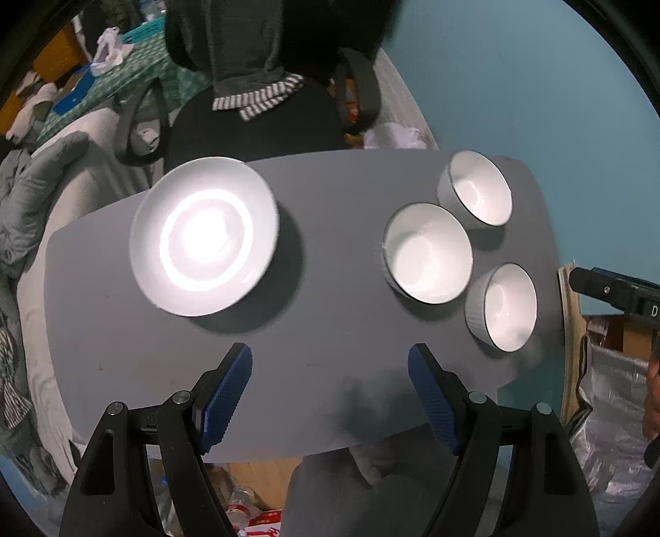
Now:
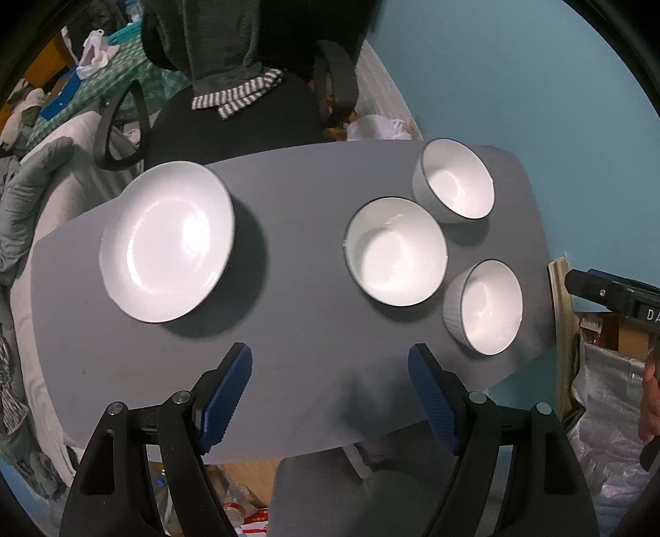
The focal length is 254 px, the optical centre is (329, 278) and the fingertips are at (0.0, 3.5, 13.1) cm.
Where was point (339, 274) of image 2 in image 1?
[373, 275]
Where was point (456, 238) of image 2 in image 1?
[477, 243]
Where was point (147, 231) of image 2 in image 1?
[182, 224]
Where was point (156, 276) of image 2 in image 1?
[192, 271]
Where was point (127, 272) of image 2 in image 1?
[159, 264]
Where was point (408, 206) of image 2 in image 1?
[439, 212]
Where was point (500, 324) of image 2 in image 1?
[515, 325]
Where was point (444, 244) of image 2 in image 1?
[470, 248]
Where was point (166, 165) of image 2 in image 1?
[204, 160]
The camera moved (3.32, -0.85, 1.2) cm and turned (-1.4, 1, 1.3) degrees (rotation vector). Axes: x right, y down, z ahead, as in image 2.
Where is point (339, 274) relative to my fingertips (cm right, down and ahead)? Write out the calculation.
In image 1: (373, 275)
Lens distortion: small
Without the rotation = (373, 275) rotated by (1.4, -1, -1.3) degrees = (368, 268)
Disparity in x = 368 - 339 = 29 px
Pixels from centre = 368 - 329 = 39 px
Depth = (focal length · move right - pixels from centre · move ahead) / disparity = (254 · 3.32 - 39 · 1.2) / 29 = (843.28 - 46.8) / 29 = 796.48 / 29 = 27.5 cm
Right of the camera = (x - centre x) · depth / focal length = (339 - 329) · 27.5 / 254 = 1.1 cm
Down from the camera = (y - centre y) · depth / focal length = (274 - 278) · 27.5 / 254 = -0.4 cm
Offset = (right, down, depth) - fingertips = (1.1, -0.4, 27.5) - (0.0, 3.5, 13.1) = (1.1, -3.9, 14.4) cm
Between the fingers? no
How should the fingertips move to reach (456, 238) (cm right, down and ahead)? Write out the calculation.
In image 1: (477, 243)
Lens distortion: too large to triangulate
Estimated depth ≈ 30.1 cm
Right of the camera ≈ 16.8 cm
Down from the camera ≈ -5.3 cm
Offset = (right, down, depth) - fingertips = (16.8, -5.3, 30.1) - (0.0, 3.5, 13.1) = (16.8, -8.8, 17.0) cm
Between the fingers? no
